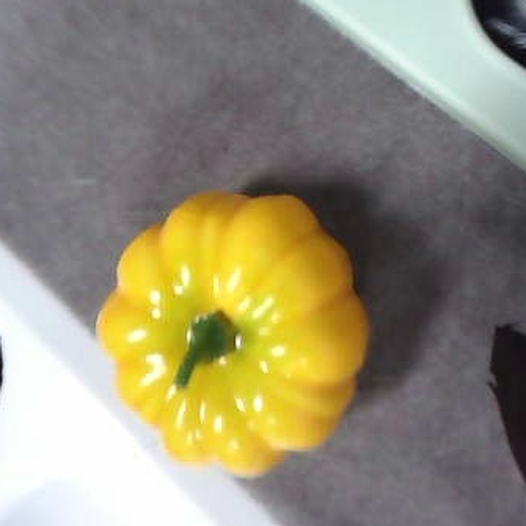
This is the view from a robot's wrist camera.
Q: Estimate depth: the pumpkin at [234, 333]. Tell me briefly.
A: 199 millimetres, roughly.
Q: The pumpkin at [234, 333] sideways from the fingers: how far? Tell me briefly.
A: Just about 4 millimetres to the left.
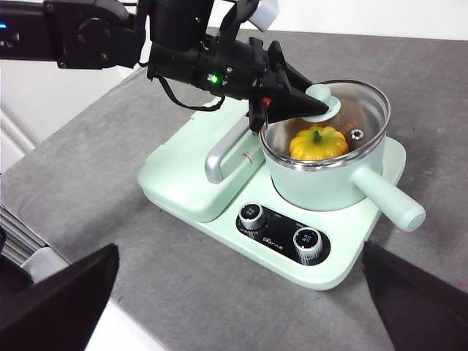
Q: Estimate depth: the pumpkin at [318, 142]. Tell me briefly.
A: 444 millimetres, roughly.
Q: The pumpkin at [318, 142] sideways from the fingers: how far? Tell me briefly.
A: Just about 106 millimetres to the right.
